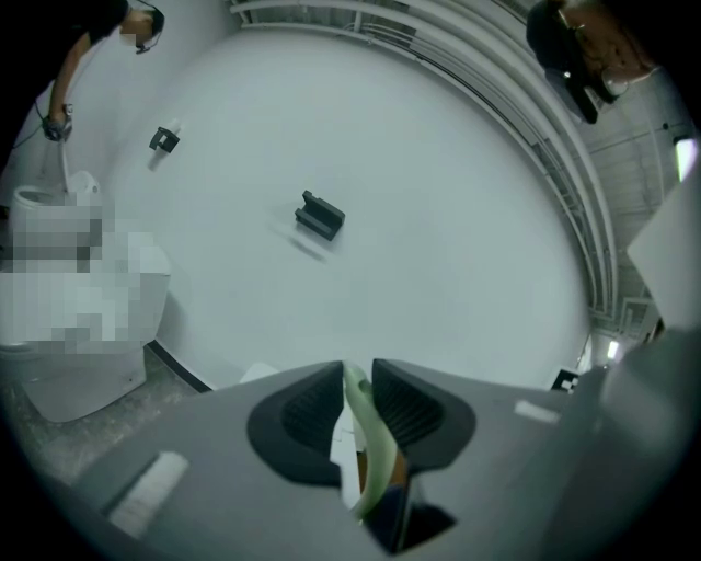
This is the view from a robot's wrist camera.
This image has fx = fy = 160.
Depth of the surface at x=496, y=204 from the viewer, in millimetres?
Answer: 753 mm
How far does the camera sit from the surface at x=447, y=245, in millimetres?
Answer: 717 mm
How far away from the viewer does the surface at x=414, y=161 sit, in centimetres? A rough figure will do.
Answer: 68 cm
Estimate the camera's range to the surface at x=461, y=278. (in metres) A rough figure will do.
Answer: 0.74 m
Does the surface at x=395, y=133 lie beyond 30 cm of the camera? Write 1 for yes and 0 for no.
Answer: 1
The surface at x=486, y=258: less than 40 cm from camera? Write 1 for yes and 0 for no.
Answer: 0
